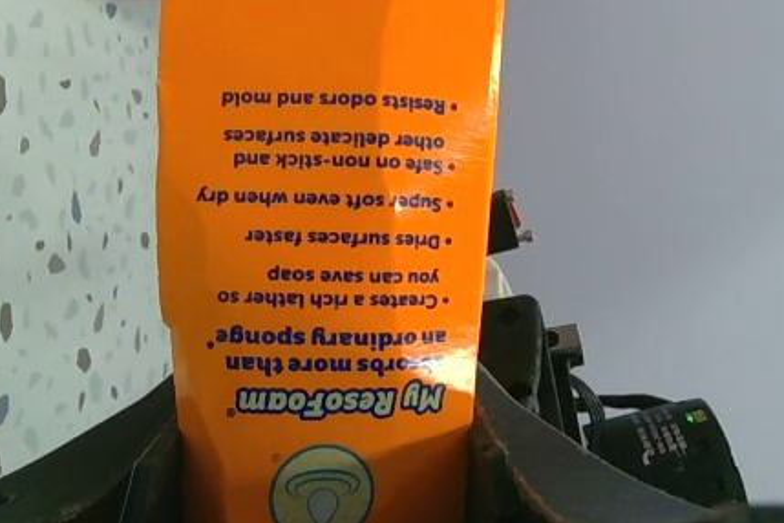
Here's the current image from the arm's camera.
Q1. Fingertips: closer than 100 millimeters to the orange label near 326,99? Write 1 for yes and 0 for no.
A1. 1

